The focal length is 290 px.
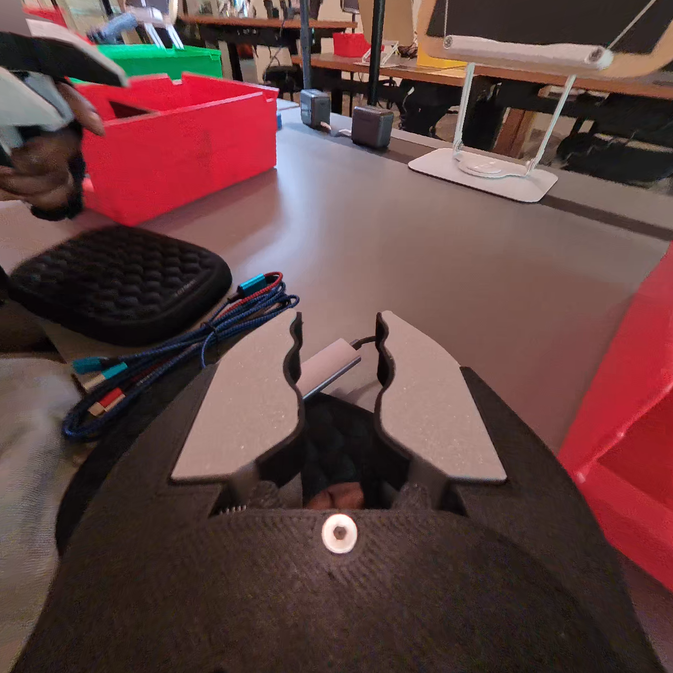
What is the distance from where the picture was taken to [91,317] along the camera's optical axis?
22.6cm

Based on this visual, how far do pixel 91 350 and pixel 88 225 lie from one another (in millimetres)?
219

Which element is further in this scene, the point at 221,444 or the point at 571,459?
the point at 571,459

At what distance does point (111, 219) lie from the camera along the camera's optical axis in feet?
1.194

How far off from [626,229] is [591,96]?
1.721 meters

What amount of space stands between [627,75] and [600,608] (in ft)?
1.766

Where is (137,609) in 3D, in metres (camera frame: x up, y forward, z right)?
(-0.039, 0.043, -0.028)

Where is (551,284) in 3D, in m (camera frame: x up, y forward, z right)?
(0.055, 0.300, 0.224)

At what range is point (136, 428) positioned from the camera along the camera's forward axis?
0.172 m

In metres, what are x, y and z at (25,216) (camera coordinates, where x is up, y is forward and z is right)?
(0.149, 0.363, -0.382)

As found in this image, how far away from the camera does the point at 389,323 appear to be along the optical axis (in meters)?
0.116

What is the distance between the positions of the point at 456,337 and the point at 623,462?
12.6cm

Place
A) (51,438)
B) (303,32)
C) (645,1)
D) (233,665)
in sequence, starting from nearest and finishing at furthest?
(233,665)
(51,438)
(645,1)
(303,32)

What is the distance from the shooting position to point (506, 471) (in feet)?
0.211

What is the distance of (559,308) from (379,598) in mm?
317

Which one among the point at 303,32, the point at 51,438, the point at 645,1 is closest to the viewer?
the point at 51,438

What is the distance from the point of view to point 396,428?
0.241 ft

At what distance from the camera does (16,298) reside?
10.12 inches

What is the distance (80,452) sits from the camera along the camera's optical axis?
0.179 m

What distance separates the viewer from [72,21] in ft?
12.368

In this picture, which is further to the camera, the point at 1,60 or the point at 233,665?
the point at 1,60

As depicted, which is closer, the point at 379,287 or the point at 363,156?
the point at 379,287

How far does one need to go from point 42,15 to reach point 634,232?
7.004ft
